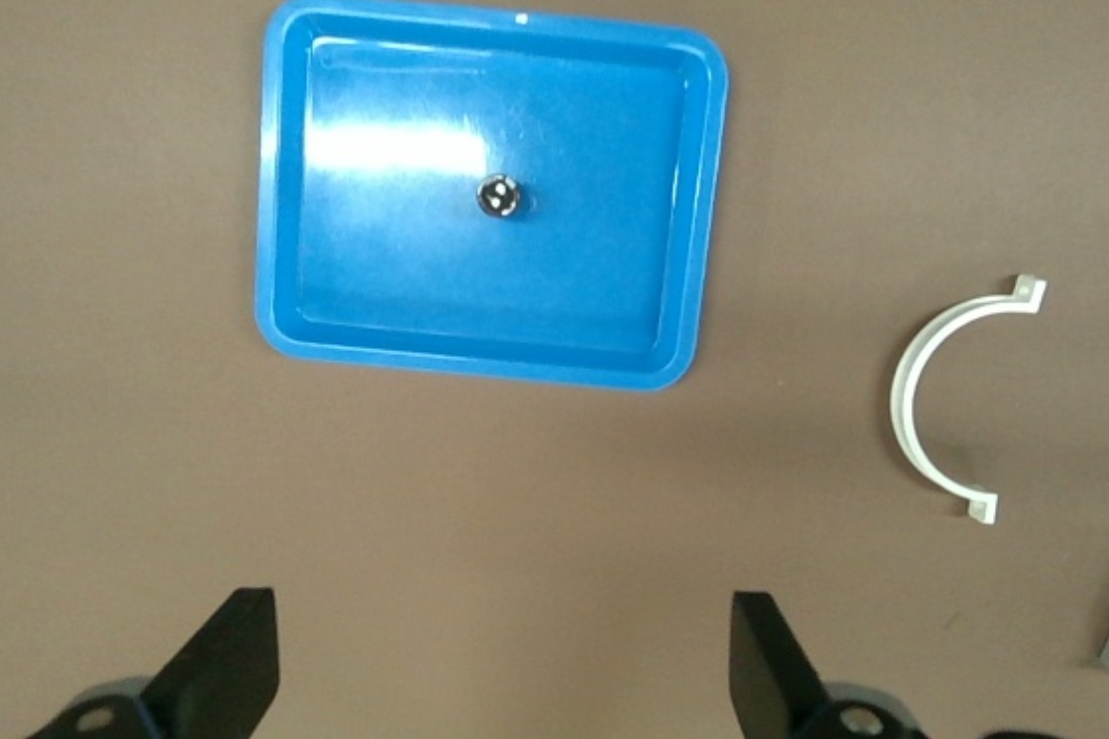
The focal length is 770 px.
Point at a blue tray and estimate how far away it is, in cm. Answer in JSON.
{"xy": [419, 120], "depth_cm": 58.1}
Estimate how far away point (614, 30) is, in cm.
54.1
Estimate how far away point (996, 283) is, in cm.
60.4
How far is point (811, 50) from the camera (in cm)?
57.5
